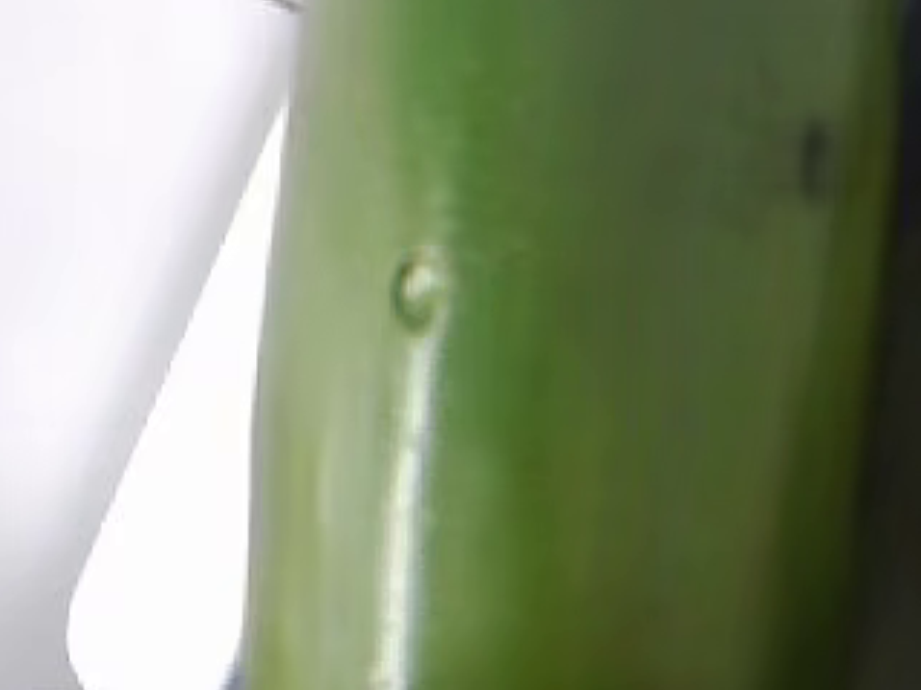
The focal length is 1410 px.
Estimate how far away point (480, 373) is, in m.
0.086
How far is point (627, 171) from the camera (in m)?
0.085
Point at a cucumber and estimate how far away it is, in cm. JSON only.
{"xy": [541, 454], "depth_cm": 8.6}
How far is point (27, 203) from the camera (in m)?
0.624
